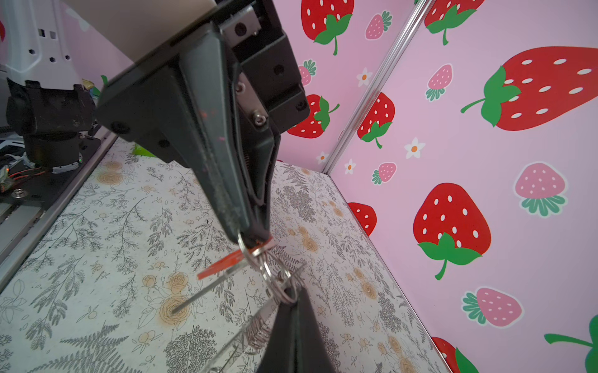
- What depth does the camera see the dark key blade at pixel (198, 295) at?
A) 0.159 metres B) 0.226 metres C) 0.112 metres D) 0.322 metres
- D) 0.322 metres
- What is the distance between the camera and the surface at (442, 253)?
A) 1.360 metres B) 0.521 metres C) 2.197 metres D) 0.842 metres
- B) 0.521 metres
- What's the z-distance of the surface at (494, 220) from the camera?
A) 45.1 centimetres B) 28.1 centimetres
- A) 45.1 centimetres
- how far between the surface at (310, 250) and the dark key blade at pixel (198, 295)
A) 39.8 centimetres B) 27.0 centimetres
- B) 27.0 centimetres
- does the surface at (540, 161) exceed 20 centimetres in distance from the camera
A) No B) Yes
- B) Yes
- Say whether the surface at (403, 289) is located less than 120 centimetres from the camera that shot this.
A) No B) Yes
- B) Yes
